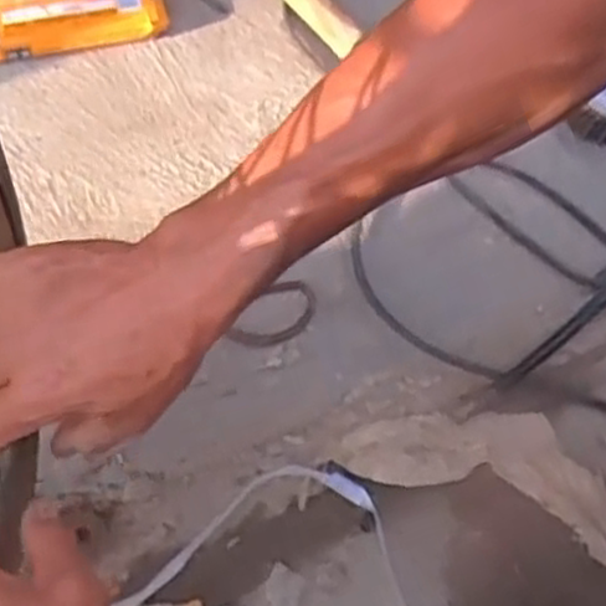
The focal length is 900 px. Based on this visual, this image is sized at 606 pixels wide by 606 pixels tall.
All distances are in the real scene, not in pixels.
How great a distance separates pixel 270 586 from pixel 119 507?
0.377 feet

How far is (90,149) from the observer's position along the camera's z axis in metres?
0.72

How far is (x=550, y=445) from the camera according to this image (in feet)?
2.23

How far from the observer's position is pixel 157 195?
70.9 cm

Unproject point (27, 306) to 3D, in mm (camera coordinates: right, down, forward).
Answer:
(-128, 2, 406)

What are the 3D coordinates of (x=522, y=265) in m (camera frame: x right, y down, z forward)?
(0.177, -0.032, 0.756)

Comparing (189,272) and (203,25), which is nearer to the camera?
(189,272)

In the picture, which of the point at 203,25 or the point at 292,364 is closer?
the point at 292,364

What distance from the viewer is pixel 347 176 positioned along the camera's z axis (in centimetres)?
39.0

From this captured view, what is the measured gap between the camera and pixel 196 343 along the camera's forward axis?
1.336 feet

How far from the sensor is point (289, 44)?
31.71 inches

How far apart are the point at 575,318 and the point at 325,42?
0.33 meters

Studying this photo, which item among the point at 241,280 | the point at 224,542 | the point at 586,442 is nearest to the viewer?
the point at 241,280

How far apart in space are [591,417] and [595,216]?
0.619 feet

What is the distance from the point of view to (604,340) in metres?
0.74

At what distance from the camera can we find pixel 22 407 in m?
0.40

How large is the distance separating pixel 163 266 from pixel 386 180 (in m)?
0.11

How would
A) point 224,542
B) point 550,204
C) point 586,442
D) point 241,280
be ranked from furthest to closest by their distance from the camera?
point 550,204 > point 586,442 > point 224,542 > point 241,280

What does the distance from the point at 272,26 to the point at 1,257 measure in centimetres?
47.6

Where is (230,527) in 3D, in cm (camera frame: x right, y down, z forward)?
(-5.1, 15.2, 62.3)

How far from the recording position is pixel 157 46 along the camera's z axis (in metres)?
0.78

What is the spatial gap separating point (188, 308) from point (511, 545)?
0.34 metres

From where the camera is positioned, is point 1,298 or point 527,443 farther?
point 527,443
